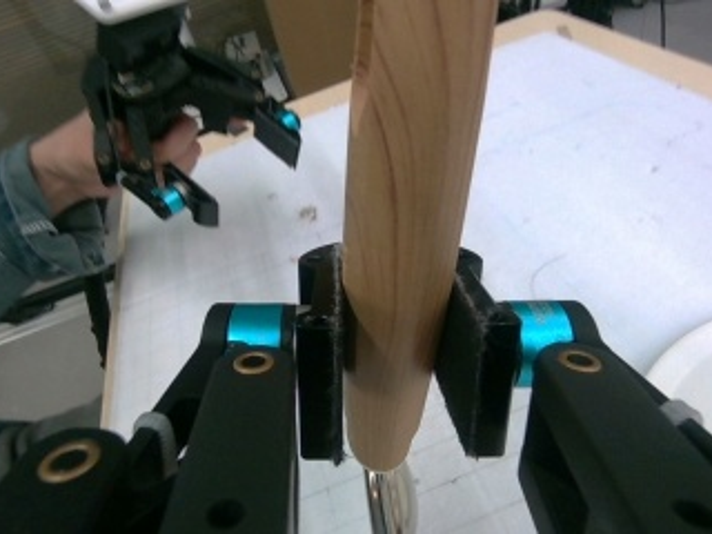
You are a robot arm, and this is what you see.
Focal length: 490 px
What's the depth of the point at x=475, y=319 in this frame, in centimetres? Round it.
Depth: 8 cm.
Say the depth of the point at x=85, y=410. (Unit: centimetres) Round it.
Its depth is about 39 cm.
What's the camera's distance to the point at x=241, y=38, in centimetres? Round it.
It's about 224 cm away.
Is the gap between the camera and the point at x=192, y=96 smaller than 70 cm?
Yes
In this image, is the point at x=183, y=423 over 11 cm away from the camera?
No
